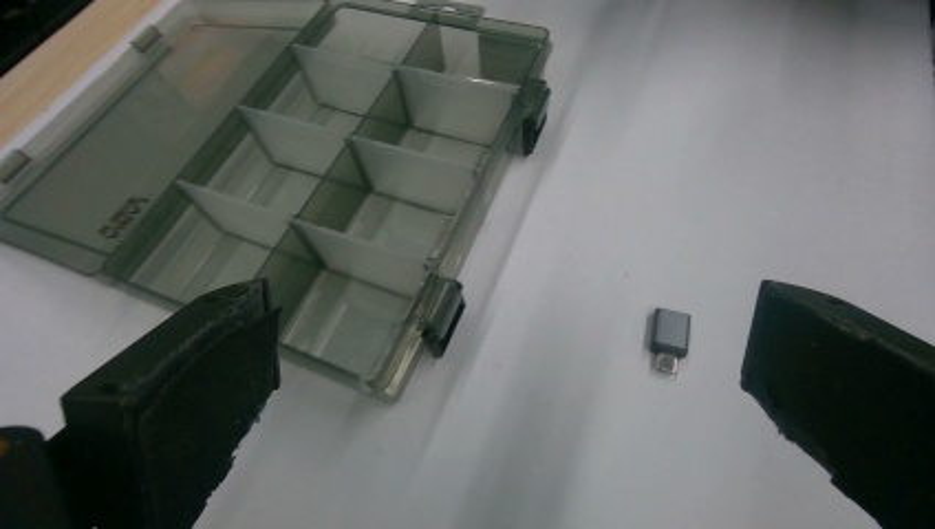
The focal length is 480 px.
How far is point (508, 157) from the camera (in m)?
0.25
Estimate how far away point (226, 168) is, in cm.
25.6
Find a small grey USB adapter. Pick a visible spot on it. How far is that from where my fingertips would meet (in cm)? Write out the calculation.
Where the fingertips would meet: pixel (508, 296), depth ~ 11.4 cm
Small grey USB adapter: pixel (671, 322), depth ~ 20.2 cm
Ahead = object depth - fingertip depth = 20.2 - 11.4 = 8.8 cm
Right of the fingertips ~ 7.7 cm
Down from the fingertips ~ 1.7 cm
Total distance = sqrt(ahead**2 + right**2 + down**2) = sqrt(8.8**2 + 7.7**2 + 1.7**2) = 11.8 cm
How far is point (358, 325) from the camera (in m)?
0.22
